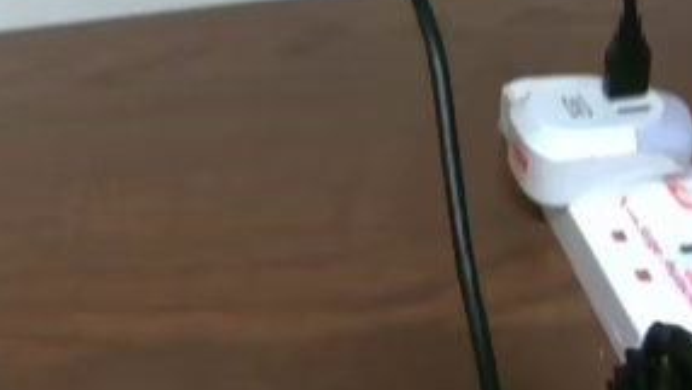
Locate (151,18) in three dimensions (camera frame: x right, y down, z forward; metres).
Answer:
(-0.150, -0.137, 0.586)

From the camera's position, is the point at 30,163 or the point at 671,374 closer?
the point at 671,374

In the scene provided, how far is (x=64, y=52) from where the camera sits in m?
0.551

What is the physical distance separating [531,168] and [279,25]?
0.892 ft

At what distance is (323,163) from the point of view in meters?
0.419

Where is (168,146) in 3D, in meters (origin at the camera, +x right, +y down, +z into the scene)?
(-0.102, -0.028, 0.442)

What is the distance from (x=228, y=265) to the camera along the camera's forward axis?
0.361 m

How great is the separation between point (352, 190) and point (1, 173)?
0.668 feet

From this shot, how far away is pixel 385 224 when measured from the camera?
0.376m

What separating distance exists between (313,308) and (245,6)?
32.4 cm

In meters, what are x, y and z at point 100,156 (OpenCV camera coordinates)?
(-0.141, -0.022, 0.438)

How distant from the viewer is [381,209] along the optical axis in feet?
1.263

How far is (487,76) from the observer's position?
478 mm

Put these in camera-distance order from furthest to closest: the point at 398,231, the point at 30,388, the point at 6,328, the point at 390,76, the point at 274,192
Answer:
1. the point at 390,76
2. the point at 274,192
3. the point at 398,231
4. the point at 6,328
5. the point at 30,388

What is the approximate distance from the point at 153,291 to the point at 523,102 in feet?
0.595

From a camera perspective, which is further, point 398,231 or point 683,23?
point 683,23

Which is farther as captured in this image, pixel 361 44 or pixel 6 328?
pixel 361 44

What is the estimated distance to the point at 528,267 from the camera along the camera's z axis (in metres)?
0.349

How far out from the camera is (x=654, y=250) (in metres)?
0.318

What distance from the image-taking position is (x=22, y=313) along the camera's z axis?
341 mm

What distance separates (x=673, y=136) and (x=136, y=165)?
26.2 cm

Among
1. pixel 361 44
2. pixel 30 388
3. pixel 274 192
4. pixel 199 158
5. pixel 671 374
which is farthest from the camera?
pixel 361 44

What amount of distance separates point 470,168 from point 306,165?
8.3 cm
